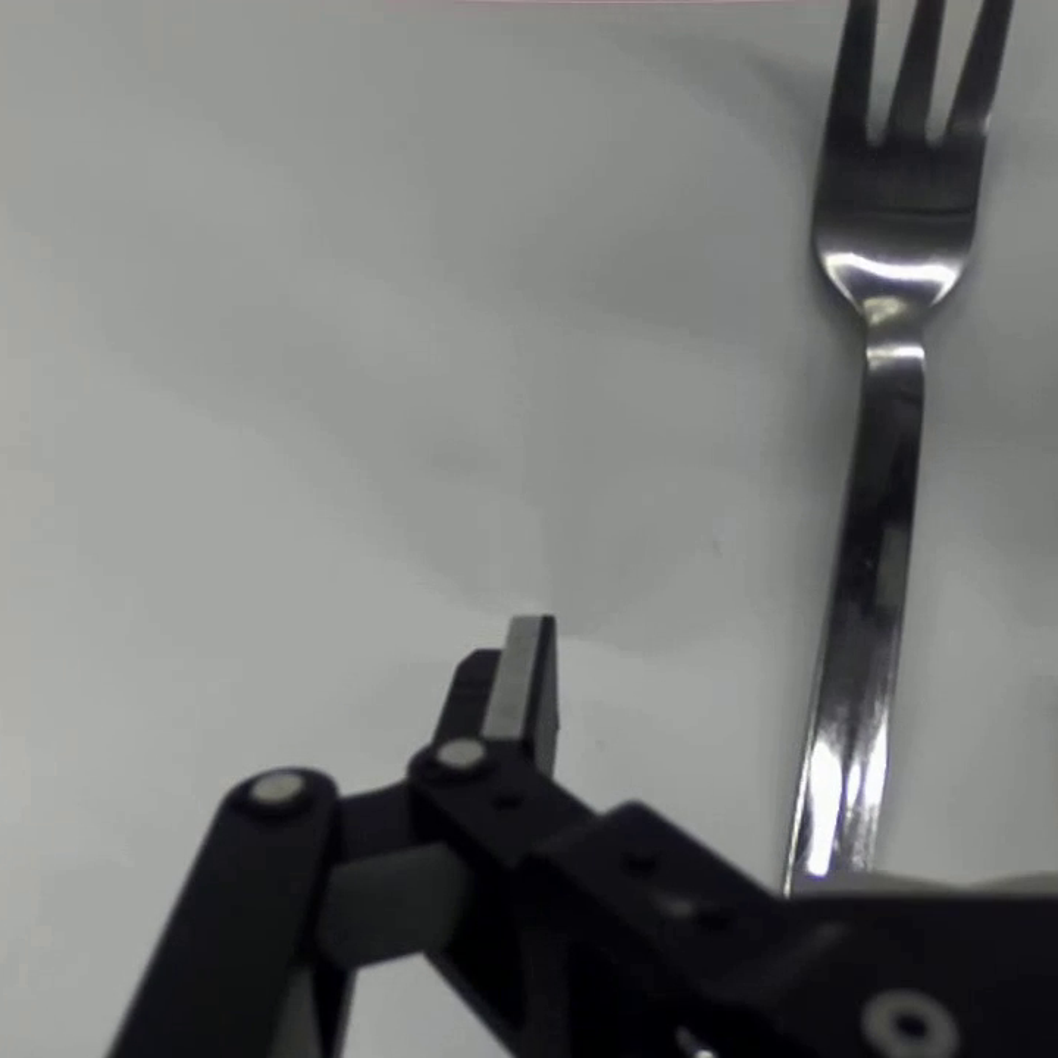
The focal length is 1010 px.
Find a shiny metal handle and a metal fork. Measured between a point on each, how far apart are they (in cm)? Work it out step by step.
Shiny metal handle: pixel (854, 685), depth ≈ 17.0 cm
Metal fork: pixel (900, 185), depth ≈ 15.5 cm
Gap in the image plane ≈ 8.0 cm
Depth gap = 17.0 - 15.5 = 1.5 cm
Distance = √(gap in the image plane² + depth gap²) = √(8.0² + 1.5²) = 8.1 cm
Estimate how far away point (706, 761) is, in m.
0.176
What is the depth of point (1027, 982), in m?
0.078
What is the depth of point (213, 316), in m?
0.164
